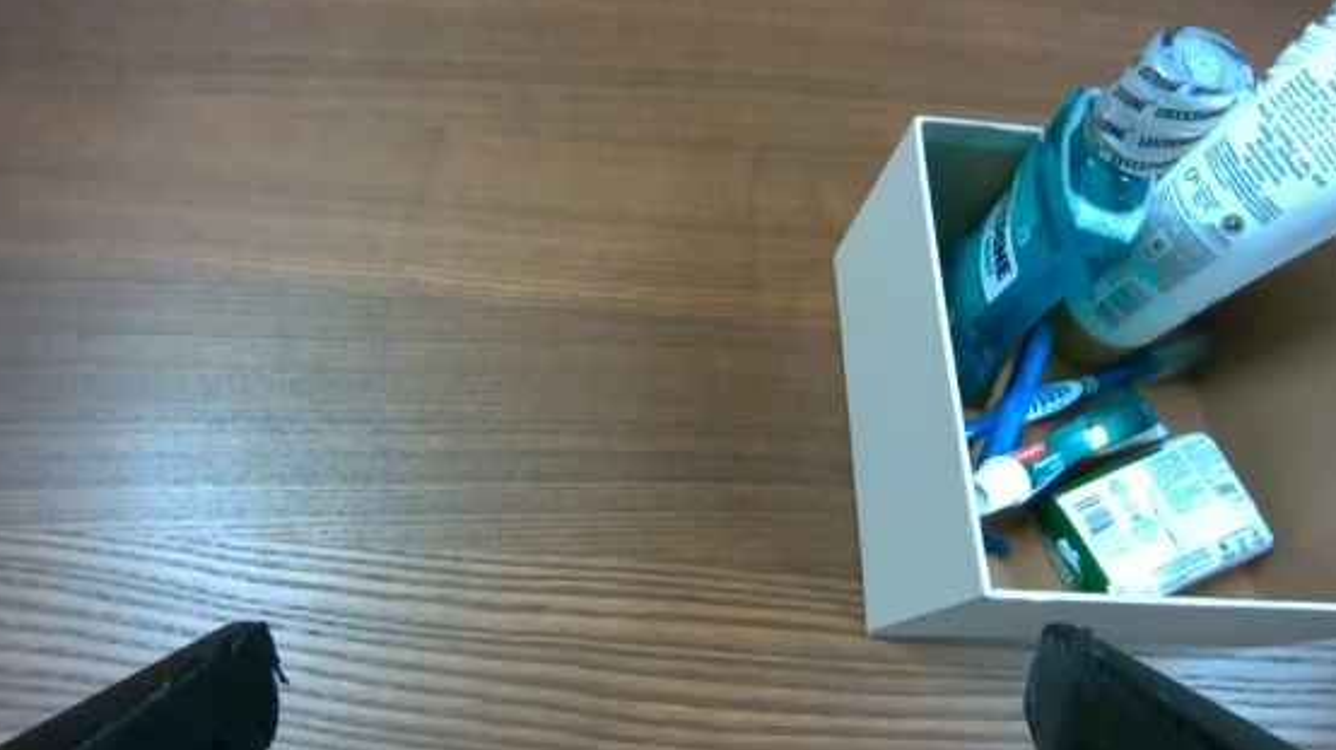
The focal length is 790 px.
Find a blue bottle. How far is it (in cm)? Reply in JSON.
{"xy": [1059, 227], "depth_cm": 26.4}
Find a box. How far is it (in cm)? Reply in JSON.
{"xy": [1308, 394], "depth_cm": 32.6}
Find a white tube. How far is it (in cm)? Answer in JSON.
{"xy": [1313, 157], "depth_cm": 26.0}
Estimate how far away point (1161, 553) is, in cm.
31.8
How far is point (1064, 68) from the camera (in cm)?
46.8
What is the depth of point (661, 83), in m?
0.431
